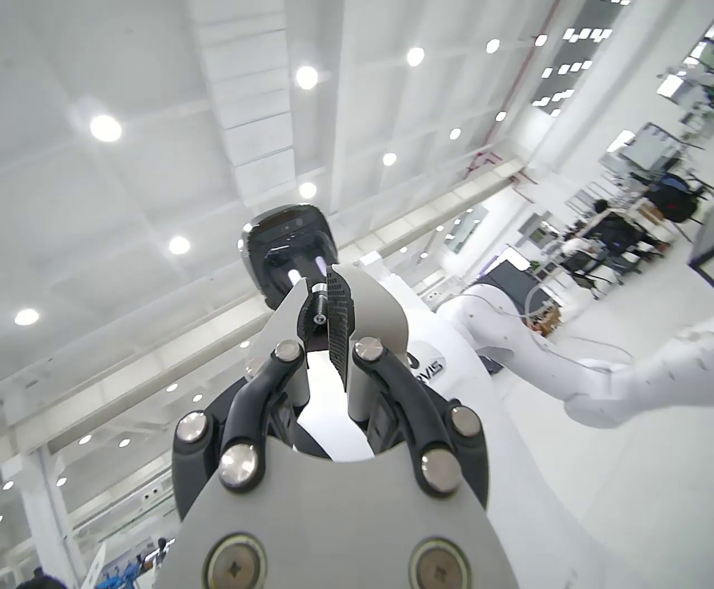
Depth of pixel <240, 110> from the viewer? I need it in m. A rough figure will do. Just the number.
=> 2.75
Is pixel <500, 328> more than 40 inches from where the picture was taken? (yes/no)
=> no
